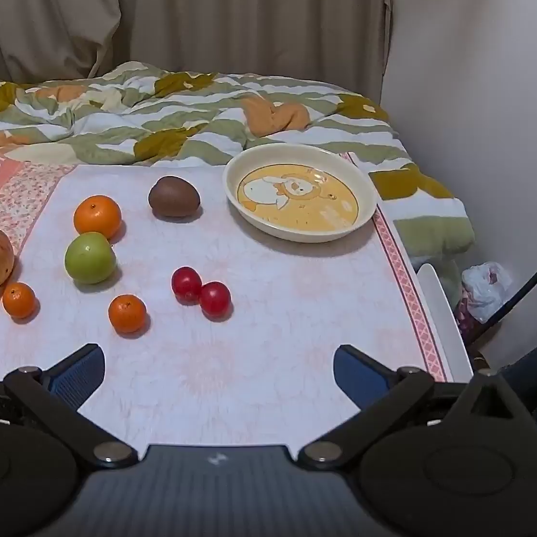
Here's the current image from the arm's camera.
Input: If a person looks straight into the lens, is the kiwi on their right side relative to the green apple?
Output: no
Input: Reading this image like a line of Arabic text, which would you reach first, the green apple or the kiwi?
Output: the kiwi
